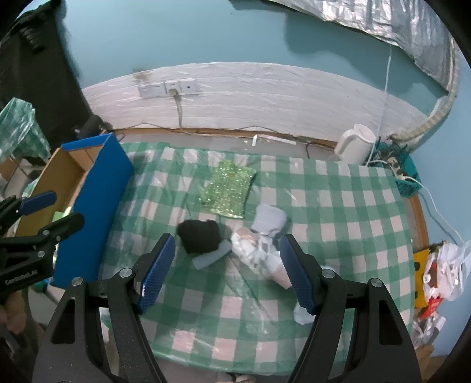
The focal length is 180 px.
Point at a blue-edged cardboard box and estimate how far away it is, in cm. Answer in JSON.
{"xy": [97, 188], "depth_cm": 26.8}
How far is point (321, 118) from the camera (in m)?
0.759
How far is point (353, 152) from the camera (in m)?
0.650
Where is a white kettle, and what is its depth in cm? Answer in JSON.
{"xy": [355, 144], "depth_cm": 62.1}
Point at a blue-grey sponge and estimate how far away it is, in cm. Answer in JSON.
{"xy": [212, 258], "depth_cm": 27.5}
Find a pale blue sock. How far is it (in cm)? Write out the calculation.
Location: (271, 219)
Endpoints: (255, 215), (285, 226)
Apparent size = √((285 − 255)² + (226 − 215)²) = 32 px
Physical size ≈ 5.1 cm
Depth = focal length × physical size / apparent size = 180 × 5.1 / 32 = 28.7 cm
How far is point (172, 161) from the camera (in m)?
0.373
